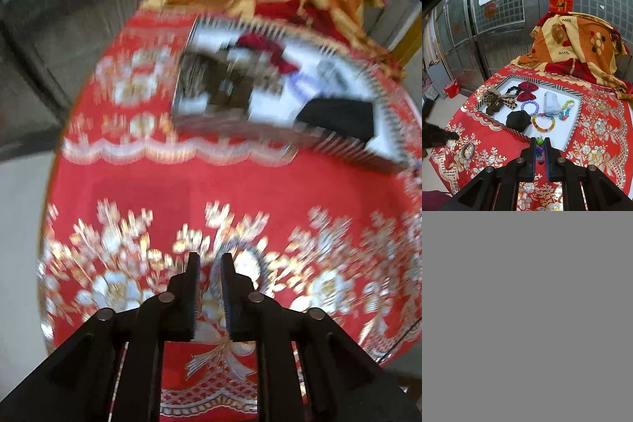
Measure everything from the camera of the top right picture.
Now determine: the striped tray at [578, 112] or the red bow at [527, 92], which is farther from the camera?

red bow

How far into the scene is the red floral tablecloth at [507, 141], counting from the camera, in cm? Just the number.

27.4

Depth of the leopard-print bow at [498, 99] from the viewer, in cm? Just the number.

36.7

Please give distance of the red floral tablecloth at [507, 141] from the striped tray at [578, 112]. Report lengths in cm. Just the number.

23.4

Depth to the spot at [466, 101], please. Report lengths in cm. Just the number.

40.8

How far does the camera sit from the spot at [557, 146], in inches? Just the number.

9.6

